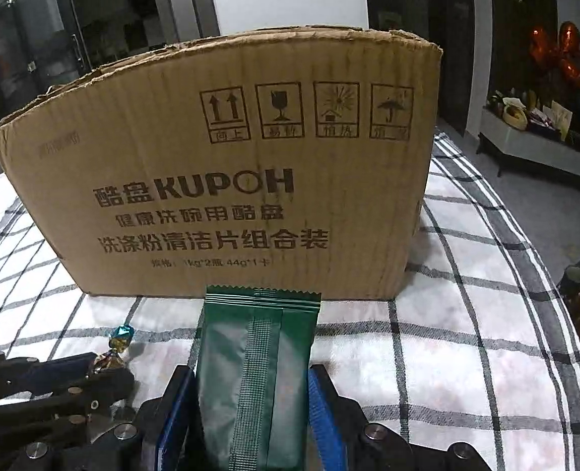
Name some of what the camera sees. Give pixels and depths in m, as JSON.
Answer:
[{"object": "brown cardboard box", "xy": [235, 170], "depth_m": 0.133}, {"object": "flat dark green snack packet", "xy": [258, 386], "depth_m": 0.106}]

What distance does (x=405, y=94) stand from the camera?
0.107 meters

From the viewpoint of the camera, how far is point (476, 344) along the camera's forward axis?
0.163m

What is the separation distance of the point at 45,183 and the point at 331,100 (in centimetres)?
15.4

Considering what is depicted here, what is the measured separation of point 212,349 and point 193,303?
89 mm

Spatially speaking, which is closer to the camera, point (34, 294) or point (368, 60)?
point (368, 60)

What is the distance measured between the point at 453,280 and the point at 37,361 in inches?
10.97

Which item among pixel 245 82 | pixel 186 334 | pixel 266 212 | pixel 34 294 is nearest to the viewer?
pixel 245 82

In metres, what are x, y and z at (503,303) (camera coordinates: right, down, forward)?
(0.158, 0.041, 0.185)

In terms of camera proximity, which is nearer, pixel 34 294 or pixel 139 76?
pixel 139 76

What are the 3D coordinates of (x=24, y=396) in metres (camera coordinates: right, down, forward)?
(-0.187, 0.106, 0.137)

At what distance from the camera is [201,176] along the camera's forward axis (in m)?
0.136

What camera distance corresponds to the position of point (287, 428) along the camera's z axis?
9.4cm

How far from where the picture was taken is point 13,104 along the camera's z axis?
1.196 m

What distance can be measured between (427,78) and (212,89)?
82 millimetres

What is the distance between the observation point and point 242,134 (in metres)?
0.122

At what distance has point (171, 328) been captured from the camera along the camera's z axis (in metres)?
0.185

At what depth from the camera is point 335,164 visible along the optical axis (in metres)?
0.130
